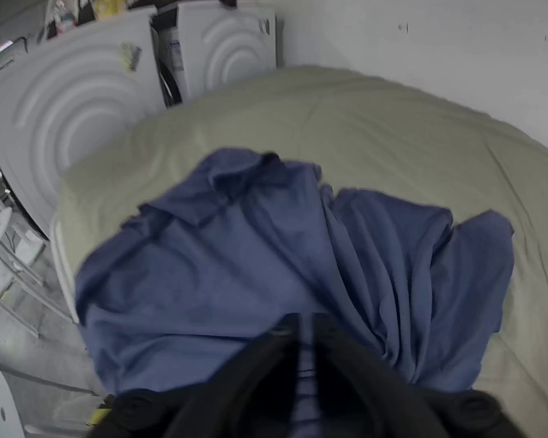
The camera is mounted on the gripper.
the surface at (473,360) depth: 0.11m
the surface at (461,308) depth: 0.14m
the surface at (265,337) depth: 0.09m
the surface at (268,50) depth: 0.95m
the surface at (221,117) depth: 0.45m
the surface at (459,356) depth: 0.11m
